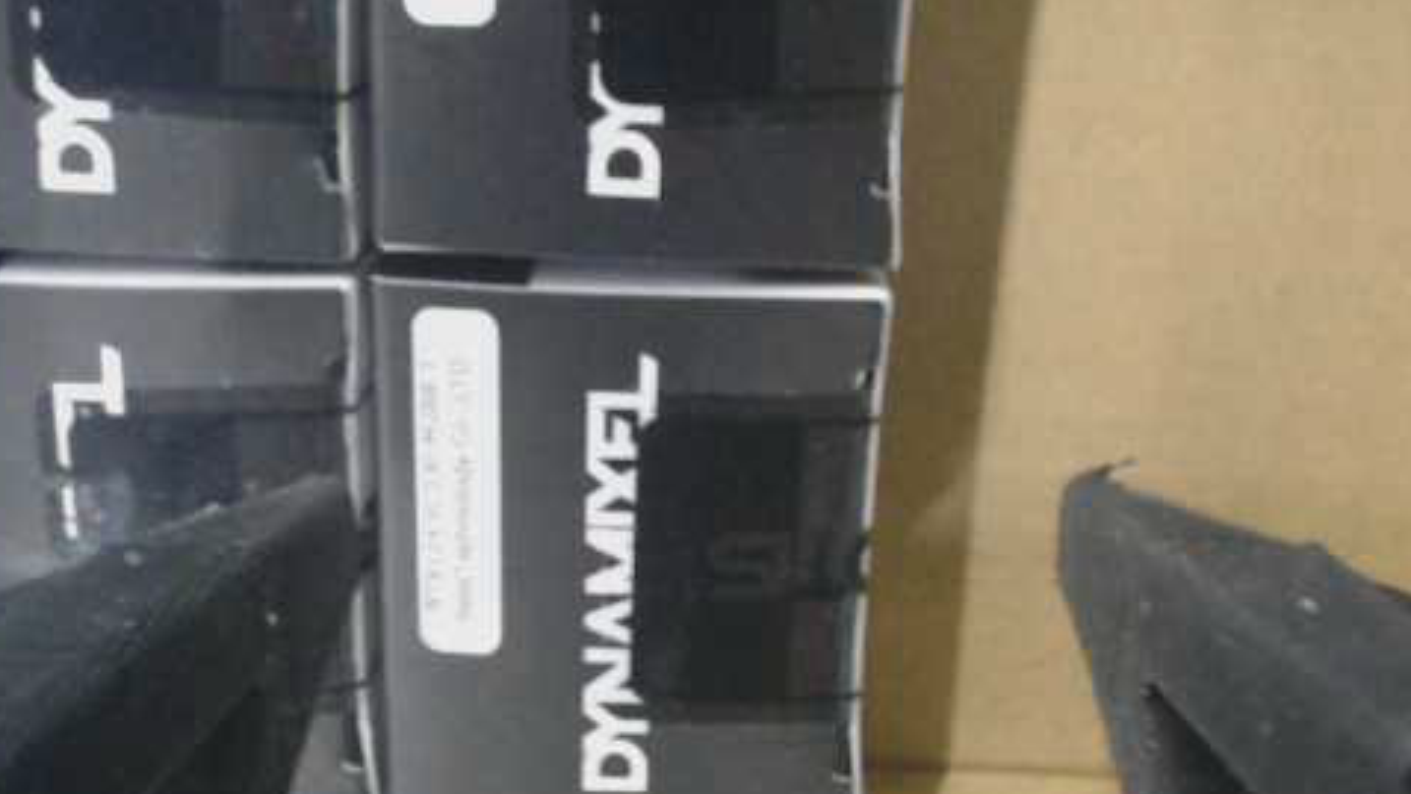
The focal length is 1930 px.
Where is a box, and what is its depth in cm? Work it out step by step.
Location: (630, 458)
Edges: (382, 554), (863, 554)
Apparent span = 863 - 382 = 481 px
True span ~ 4.7 cm
Distance = focal length * true span / apparent span = 1930 * 4.7 / 481 = 18.9 cm
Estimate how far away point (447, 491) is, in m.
0.184
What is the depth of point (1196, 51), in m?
0.222
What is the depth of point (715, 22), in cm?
16.8
